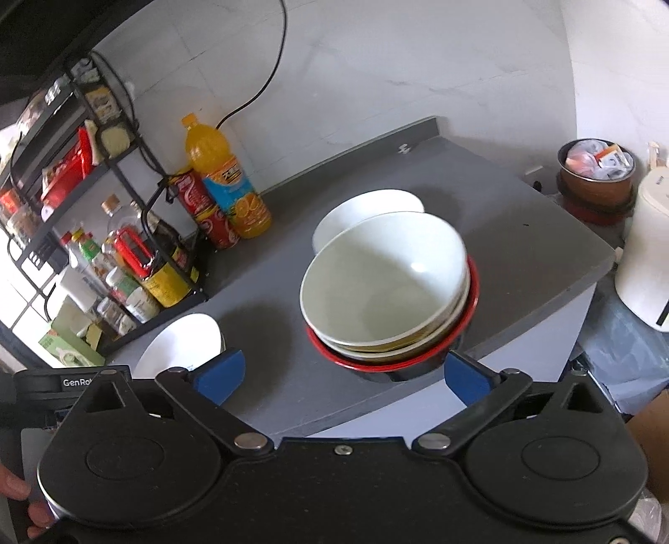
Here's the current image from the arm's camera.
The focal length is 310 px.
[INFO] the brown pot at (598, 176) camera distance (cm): 53.3
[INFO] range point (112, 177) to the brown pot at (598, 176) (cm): 111.7
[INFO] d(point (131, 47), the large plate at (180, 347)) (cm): 58.6
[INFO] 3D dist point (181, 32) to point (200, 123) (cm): 20.4
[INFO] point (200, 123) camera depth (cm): 52.3
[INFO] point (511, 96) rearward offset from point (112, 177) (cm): 11.7
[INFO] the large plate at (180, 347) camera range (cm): 44.3
